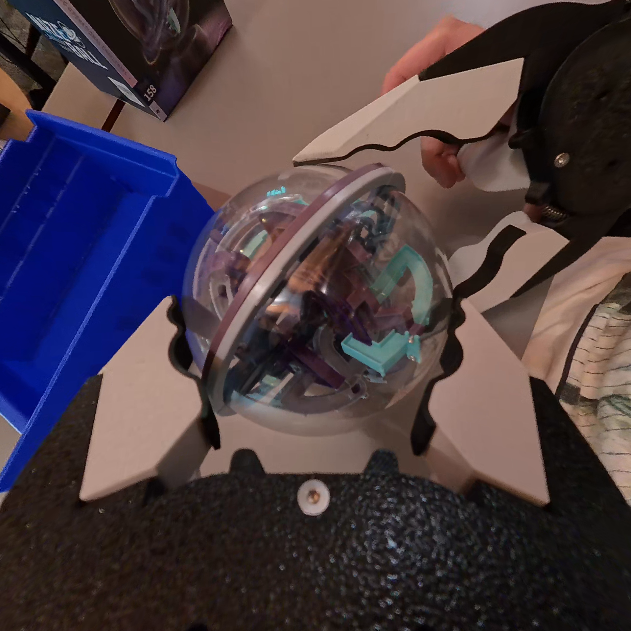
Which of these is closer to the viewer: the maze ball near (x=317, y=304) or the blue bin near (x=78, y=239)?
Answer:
The maze ball.
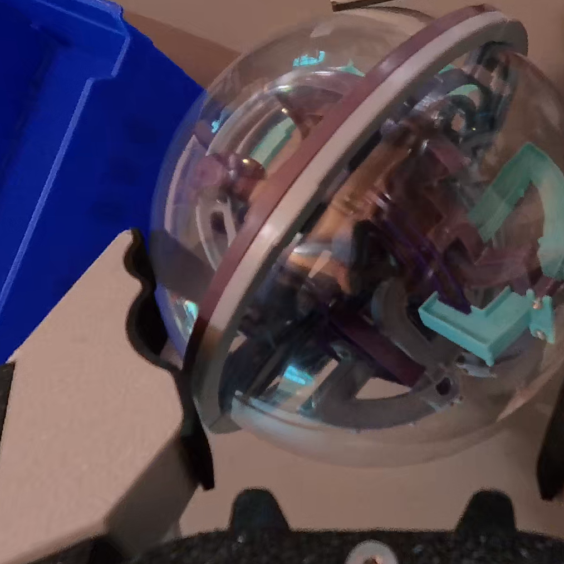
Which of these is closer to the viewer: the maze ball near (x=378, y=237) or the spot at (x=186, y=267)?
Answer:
The maze ball near (x=378, y=237).
